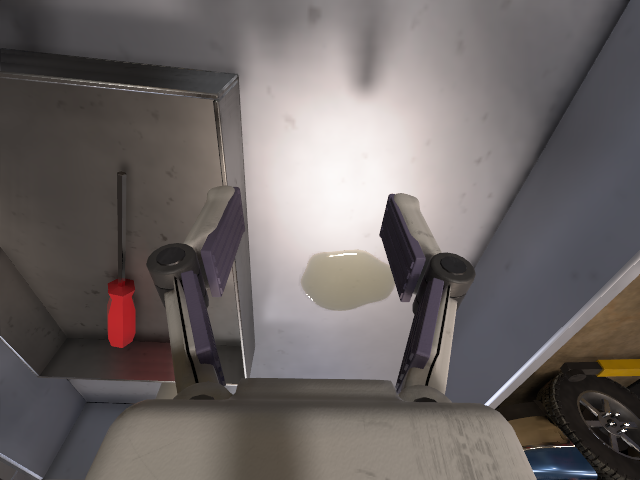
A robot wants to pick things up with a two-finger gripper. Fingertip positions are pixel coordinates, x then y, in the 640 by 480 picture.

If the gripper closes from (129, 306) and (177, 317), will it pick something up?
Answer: No

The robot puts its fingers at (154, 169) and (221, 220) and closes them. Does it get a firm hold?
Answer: No

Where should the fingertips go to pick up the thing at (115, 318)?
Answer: [[109, 267], [141, 274]]

